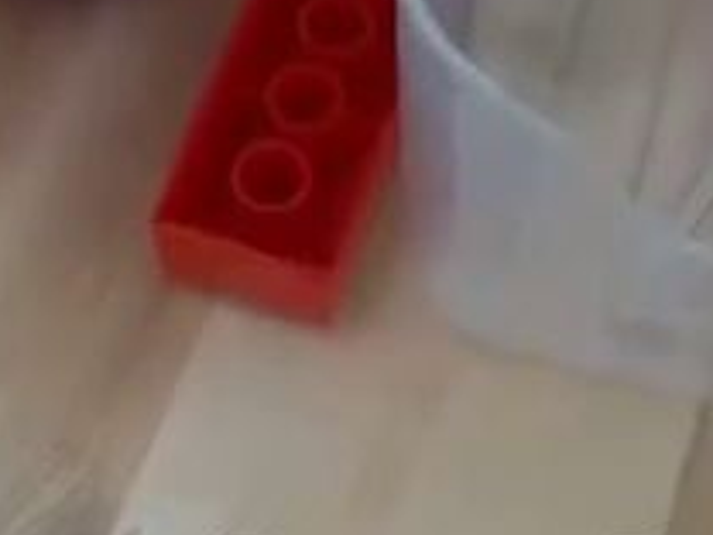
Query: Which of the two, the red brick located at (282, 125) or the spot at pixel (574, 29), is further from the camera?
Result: The spot at pixel (574, 29)
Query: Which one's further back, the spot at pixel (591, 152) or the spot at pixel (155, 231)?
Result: The spot at pixel (591, 152)
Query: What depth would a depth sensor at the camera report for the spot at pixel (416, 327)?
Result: 19.9 cm
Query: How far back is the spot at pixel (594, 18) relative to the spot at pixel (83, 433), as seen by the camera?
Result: 4.2 cm
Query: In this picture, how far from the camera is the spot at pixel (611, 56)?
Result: 22.6 cm
